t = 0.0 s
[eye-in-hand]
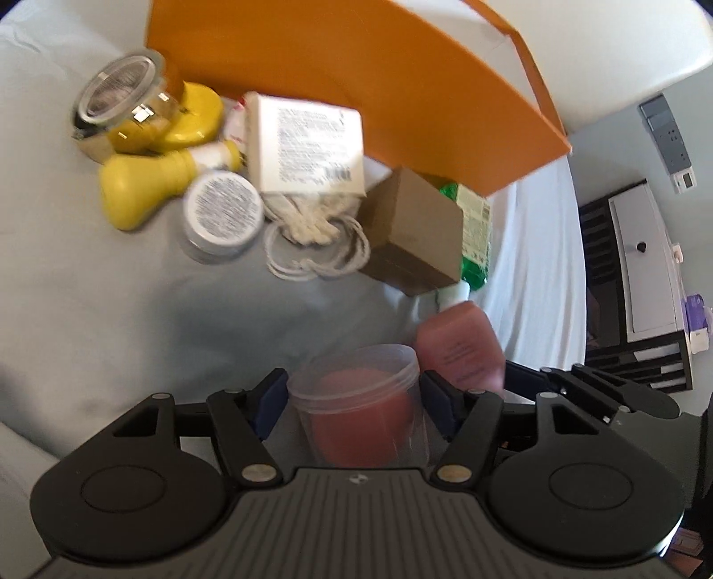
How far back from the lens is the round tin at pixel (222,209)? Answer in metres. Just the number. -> 0.148
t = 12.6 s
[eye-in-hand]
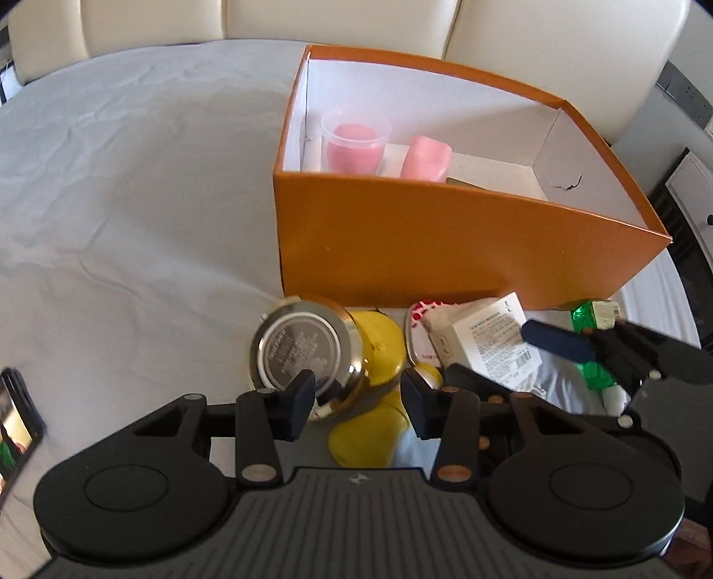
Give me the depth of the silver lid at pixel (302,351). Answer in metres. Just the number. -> 0.175
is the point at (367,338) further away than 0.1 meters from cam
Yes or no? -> yes
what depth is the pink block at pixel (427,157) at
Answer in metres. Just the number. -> 0.267
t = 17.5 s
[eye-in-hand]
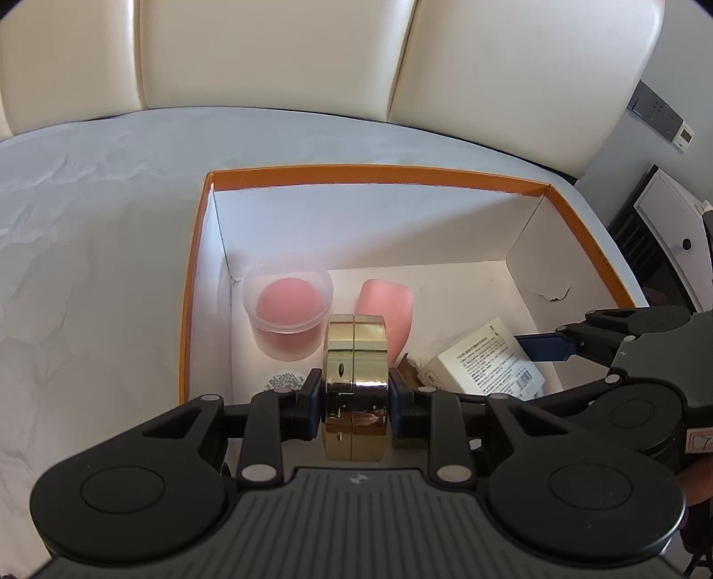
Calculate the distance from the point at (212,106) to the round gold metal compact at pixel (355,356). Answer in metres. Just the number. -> 0.552
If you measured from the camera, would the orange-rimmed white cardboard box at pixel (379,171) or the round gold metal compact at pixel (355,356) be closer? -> round gold metal compact
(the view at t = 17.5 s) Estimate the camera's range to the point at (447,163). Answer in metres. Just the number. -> 0.463
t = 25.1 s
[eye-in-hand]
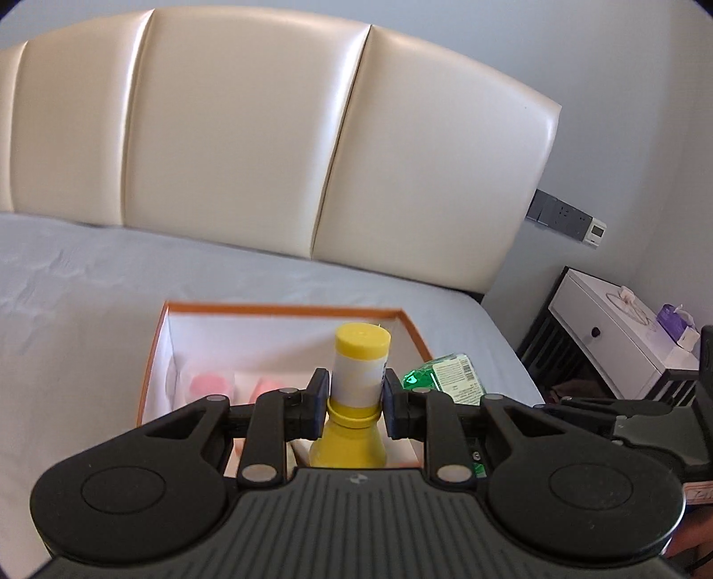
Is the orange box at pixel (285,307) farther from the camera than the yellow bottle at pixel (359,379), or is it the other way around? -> orange box
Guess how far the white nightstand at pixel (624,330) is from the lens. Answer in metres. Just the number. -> 0.604
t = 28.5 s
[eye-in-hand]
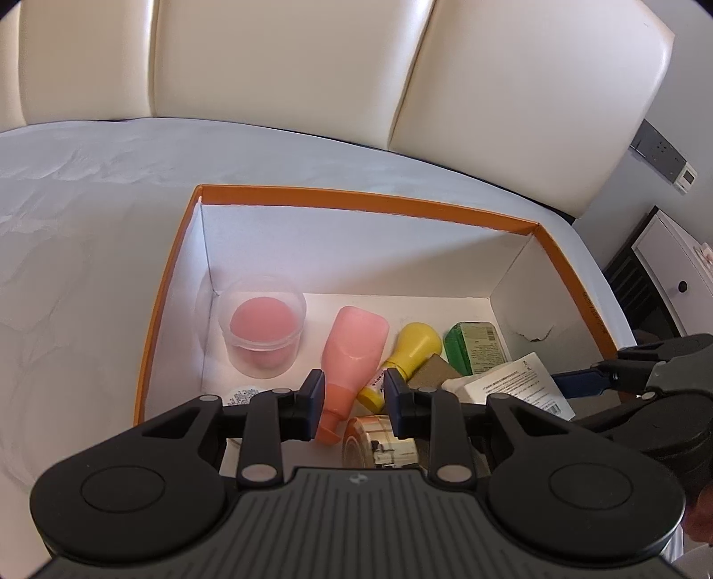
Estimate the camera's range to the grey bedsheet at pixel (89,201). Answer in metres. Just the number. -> 0.317
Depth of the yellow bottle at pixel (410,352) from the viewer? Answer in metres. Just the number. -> 0.239
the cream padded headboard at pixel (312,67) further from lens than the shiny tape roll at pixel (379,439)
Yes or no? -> yes
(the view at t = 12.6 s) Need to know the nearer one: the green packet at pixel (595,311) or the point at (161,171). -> green packet at pixel (595,311)
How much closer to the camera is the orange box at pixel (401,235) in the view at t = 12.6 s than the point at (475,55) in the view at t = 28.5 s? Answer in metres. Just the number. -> 0.215
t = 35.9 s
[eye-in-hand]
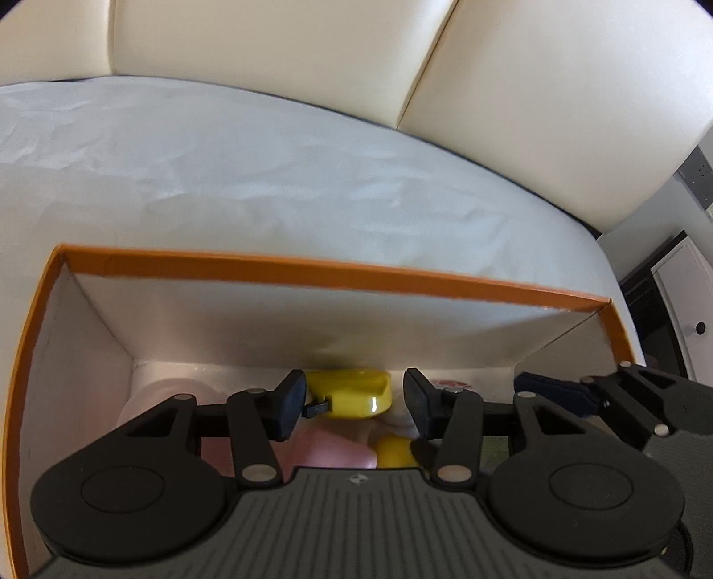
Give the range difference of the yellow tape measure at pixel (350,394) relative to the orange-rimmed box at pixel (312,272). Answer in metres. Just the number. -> 0.049
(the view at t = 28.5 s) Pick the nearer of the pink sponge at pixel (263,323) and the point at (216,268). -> pink sponge at pixel (263,323)
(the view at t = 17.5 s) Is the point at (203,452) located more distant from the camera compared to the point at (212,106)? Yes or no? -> no
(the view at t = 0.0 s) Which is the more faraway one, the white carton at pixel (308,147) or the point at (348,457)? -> white carton at pixel (308,147)
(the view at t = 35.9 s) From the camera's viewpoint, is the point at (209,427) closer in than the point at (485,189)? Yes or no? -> yes
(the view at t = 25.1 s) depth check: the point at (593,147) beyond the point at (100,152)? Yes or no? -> yes
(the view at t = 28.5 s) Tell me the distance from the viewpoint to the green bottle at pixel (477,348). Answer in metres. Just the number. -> 0.261
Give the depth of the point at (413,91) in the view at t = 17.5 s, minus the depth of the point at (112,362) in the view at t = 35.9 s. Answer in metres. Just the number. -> 0.322
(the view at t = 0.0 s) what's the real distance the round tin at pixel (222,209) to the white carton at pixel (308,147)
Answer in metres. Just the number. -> 0.063
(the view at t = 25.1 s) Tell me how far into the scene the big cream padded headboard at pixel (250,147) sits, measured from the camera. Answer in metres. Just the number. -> 0.566
